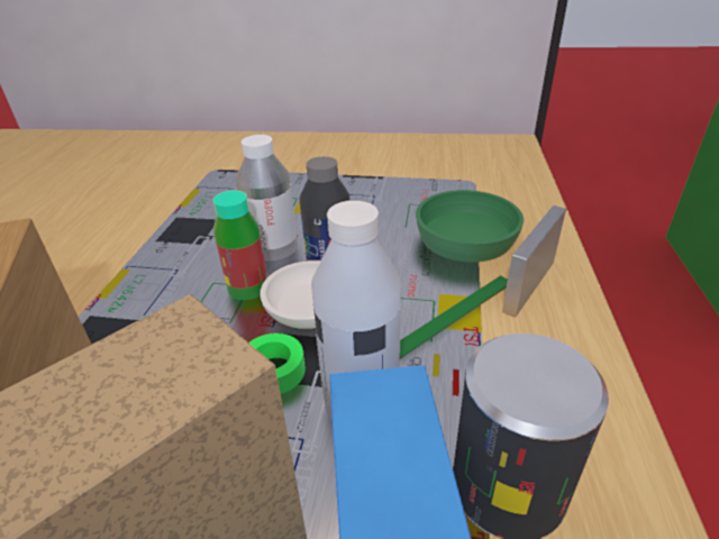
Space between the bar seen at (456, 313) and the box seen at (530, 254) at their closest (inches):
0.3
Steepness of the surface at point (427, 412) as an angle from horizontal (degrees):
0
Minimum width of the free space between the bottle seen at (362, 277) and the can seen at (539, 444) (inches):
2.3
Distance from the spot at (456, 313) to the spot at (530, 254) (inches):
3.4
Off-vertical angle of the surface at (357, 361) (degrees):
0
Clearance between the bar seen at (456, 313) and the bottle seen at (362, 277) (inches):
0.3
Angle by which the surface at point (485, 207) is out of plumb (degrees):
17
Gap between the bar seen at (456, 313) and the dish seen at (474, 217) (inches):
1.1
